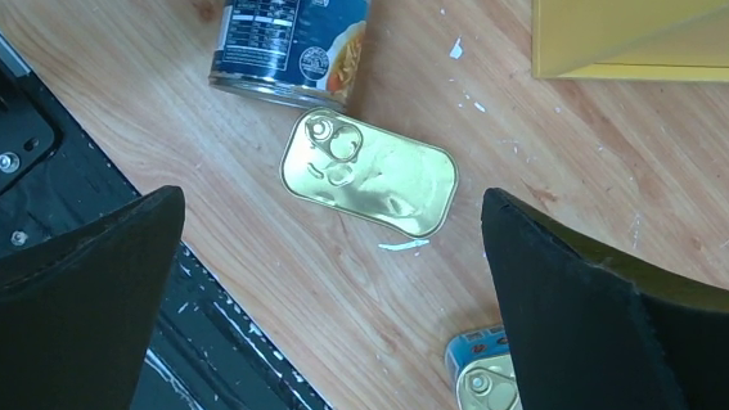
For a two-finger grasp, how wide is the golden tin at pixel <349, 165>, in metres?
0.051 m
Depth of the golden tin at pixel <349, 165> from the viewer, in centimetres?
29.2 cm
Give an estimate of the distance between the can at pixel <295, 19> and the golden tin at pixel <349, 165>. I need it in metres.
0.089 m
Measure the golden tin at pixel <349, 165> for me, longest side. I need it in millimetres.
99 mm
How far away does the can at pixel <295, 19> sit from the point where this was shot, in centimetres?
25.7 cm
